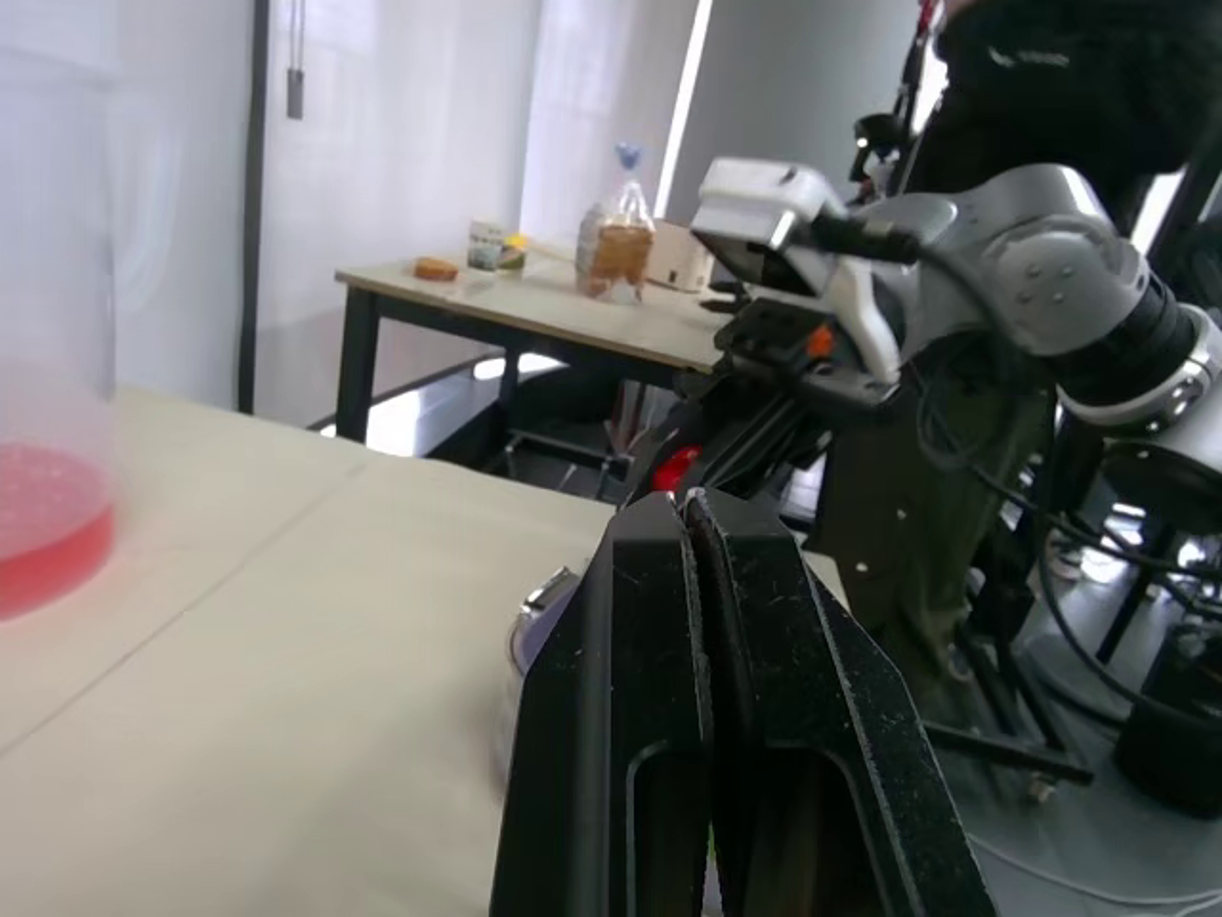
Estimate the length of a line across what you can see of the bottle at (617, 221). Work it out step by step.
True size ≈ 12.5 cm
Endpoints: (587, 215), (654, 229)
Apparent size = √((654 - 587)² + (229 - 215)²) = 68 px
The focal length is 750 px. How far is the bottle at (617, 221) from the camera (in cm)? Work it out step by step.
Distance from the camera = focal length × true size / apparent size = 750 × 12.5 / 68 = 137.9 cm
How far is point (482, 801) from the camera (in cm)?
32.4
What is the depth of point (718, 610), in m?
0.068
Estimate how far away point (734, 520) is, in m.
0.080
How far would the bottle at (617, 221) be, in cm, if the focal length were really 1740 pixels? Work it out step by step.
Distance from the camera = focal length × true size / apparent size = 1740 × 12.5 / 68 = 319.9 cm
